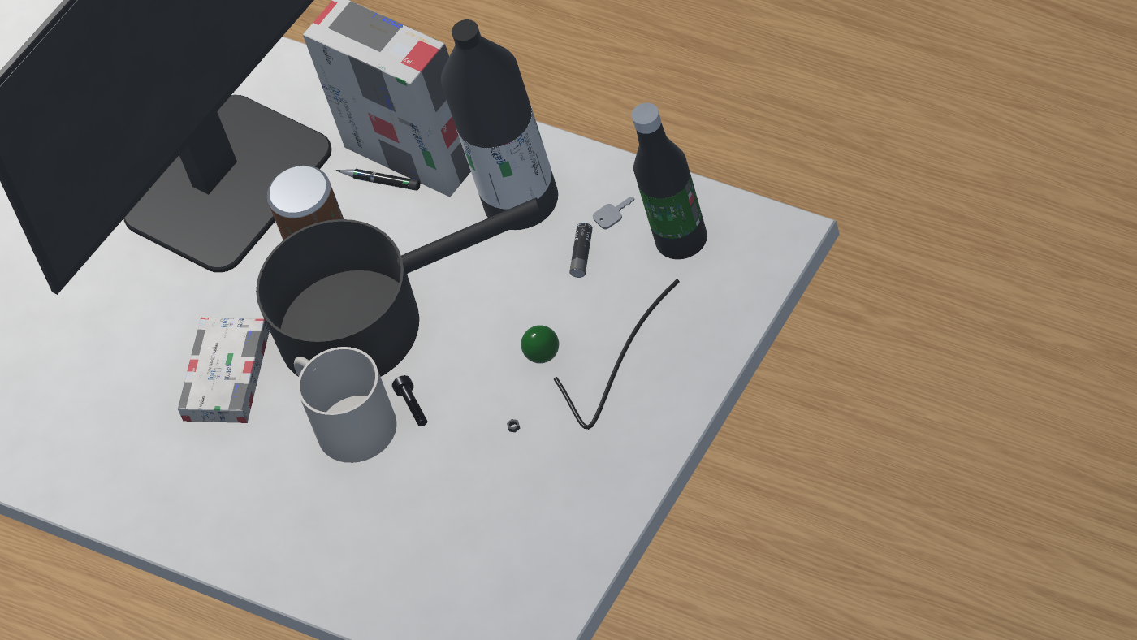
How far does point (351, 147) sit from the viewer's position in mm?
5734

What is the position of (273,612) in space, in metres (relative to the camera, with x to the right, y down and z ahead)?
(-0.324, 0.321, 5.387)

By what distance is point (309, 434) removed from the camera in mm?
5513

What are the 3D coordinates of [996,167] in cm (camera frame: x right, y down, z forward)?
(55.3, -19.7, 634.3)

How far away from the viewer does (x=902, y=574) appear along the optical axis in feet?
19.707

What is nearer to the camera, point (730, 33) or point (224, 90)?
point (224, 90)

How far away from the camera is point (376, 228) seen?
18.190ft

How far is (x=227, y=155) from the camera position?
573.2 centimetres

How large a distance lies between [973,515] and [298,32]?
126.5 centimetres

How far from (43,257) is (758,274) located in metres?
0.802

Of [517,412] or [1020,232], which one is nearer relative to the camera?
[517,412]

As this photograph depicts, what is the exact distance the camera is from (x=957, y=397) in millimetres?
6145

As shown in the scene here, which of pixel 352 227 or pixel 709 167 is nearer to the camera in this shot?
pixel 352 227

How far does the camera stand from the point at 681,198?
5.476 m

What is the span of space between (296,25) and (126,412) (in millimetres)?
1251

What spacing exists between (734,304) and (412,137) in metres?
0.424

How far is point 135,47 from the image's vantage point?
5.476 meters
